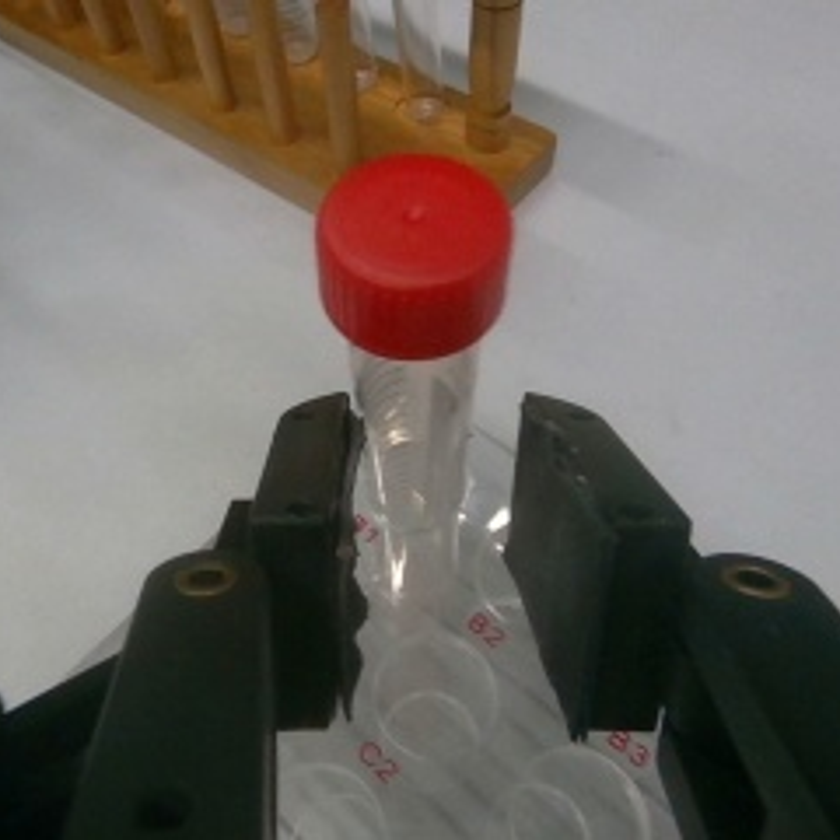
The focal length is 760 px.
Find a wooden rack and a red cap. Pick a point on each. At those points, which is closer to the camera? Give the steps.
Wooden rack: at (281, 117), depth ≈ 24.8 cm
Red cap: at (414, 215), depth ≈ 7.7 cm
Compare the depths: 7.7 < 24.8
Closer to the camera: red cap
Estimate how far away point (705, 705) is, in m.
0.065
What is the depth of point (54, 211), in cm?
27.0
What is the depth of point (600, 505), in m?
0.074
